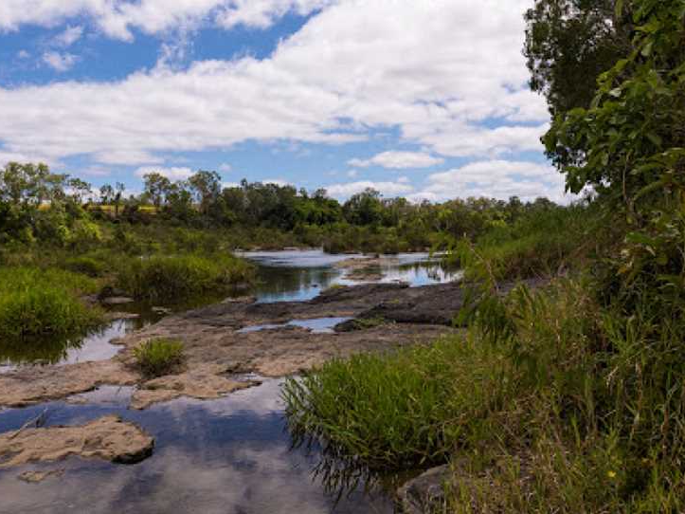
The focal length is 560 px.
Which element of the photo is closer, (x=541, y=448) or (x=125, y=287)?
(x=541, y=448)

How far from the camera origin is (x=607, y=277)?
401cm

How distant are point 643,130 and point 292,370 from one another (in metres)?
5.46

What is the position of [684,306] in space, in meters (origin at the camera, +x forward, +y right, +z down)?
(3.14, 1.88, 0.27)

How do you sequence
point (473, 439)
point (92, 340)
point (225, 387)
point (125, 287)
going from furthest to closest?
point (125, 287), point (92, 340), point (225, 387), point (473, 439)

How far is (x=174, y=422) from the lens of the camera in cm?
597

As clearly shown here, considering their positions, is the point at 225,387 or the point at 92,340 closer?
the point at 225,387

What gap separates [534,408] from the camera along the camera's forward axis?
12.7 ft

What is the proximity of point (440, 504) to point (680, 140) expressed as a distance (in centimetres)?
298

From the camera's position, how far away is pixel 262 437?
5.55 m

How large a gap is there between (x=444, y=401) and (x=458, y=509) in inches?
60.5

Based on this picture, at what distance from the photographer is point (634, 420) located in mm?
3173

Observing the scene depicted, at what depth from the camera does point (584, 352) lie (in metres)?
3.85

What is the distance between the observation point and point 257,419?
6029 mm

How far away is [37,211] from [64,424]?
100ft

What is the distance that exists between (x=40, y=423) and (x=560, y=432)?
5.30 m

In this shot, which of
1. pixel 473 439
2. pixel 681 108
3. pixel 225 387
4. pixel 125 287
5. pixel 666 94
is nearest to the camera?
pixel 666 94

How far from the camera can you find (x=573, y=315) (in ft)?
13.7

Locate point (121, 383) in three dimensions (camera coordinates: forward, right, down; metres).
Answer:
(7.49, -3.01, 1.73)

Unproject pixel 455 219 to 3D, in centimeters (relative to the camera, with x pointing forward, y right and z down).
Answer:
(3470, 696, -231)

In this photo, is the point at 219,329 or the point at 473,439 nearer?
the point at 473,439

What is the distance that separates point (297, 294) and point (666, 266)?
54.9ft

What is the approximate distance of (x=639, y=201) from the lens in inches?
160
